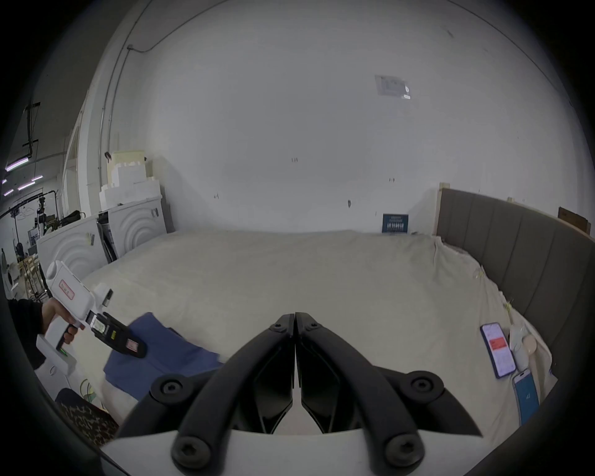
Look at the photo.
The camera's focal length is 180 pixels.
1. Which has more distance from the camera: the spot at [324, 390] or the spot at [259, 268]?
spot at [259, 268]
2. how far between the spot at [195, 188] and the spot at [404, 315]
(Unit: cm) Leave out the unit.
159
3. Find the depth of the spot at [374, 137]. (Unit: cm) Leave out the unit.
89
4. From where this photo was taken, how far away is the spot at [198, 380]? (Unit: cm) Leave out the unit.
5
